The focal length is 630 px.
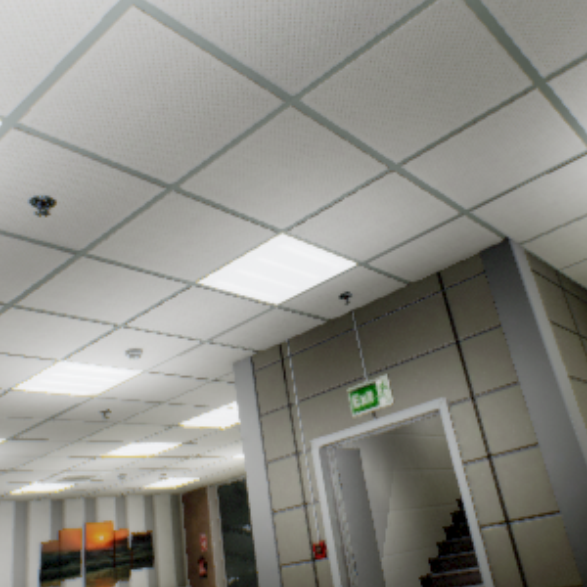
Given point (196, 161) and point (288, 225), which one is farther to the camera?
point (288, 225)

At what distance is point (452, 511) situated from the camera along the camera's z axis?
922cm

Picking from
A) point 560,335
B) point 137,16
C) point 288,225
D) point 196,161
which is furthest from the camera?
point 560,335

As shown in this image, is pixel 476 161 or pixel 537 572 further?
pixel 537 572

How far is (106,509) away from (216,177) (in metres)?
13.1

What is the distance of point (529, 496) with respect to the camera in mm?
4798

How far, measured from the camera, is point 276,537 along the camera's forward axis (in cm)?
636

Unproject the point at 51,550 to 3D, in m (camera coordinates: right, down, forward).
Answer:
(-5.04, 5.38, 13.60)

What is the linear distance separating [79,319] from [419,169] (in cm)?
318

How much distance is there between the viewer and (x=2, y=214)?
3850mm

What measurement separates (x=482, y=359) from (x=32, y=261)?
11.8 feet

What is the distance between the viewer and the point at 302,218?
175 inches

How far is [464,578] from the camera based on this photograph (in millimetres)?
7633

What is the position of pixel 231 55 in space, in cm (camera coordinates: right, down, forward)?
(-29, -113, 293)

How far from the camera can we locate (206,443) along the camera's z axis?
1120cm

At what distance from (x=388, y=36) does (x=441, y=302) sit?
10.2 ft

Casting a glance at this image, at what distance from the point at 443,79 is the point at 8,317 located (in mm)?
3893

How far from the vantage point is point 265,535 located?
6430 millimetres

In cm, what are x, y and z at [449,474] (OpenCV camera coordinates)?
(239, 274, 954)

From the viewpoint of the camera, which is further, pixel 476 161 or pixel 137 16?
pixel 476 161

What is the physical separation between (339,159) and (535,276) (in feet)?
8.60

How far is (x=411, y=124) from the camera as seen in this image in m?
3.62

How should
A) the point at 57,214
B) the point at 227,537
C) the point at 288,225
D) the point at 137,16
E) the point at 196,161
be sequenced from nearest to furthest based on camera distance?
the point at 137,16, the point at 196,161, the point at 57,214, the point at 288,225, the point at 227,537
